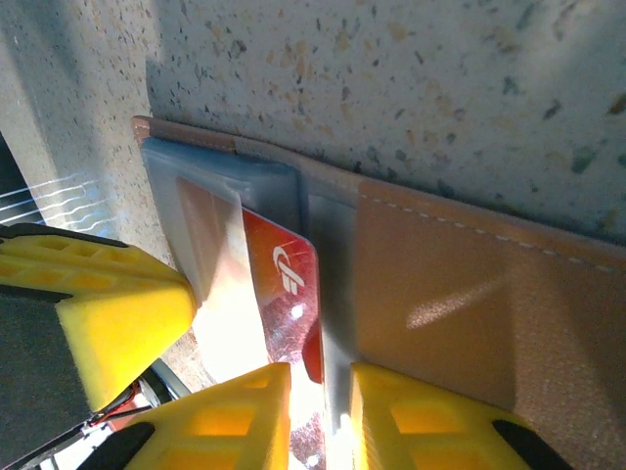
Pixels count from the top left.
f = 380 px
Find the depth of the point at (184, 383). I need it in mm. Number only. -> 286
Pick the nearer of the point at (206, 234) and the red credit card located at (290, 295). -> red credit card located at (290, 295)
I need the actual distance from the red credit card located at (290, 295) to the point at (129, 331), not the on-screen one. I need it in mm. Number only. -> 57
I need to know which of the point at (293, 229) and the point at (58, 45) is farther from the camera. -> point at (58, 45)
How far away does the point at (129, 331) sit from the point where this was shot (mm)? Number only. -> 111
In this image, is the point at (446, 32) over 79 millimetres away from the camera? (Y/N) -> N.
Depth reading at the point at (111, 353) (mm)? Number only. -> 107
